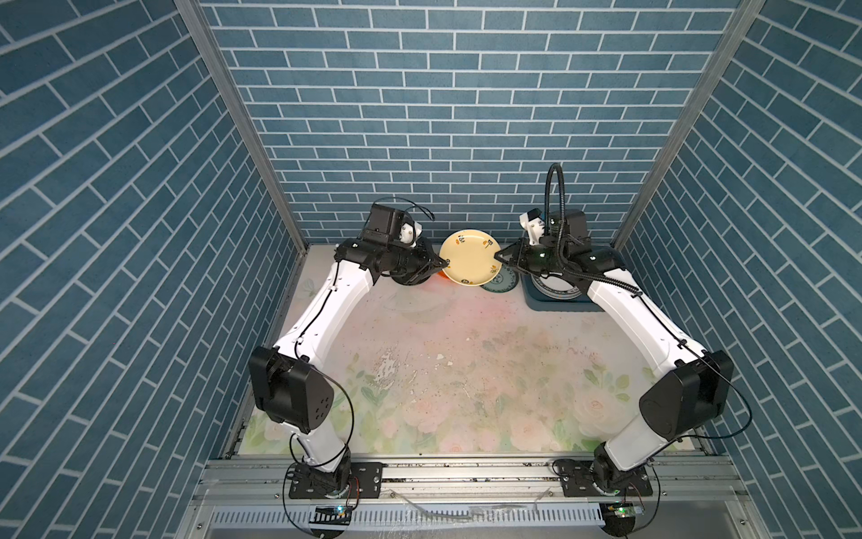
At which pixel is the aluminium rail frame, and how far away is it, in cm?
(714, 501), 72.8 cm
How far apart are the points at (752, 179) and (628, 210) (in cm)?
43.3
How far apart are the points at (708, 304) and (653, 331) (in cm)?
50.2
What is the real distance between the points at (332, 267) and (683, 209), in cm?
96.0
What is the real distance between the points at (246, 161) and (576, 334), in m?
1.105
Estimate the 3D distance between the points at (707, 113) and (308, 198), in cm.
119.9
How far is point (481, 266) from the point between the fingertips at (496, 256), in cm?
4.4
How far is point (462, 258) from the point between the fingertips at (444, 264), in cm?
4.7
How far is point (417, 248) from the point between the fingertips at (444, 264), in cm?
10.1
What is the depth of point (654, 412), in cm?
48.3
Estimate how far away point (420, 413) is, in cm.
85.6
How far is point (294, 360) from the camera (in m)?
0.452
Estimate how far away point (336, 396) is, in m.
0.883
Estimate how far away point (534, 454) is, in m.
0.815
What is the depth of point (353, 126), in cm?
94.3
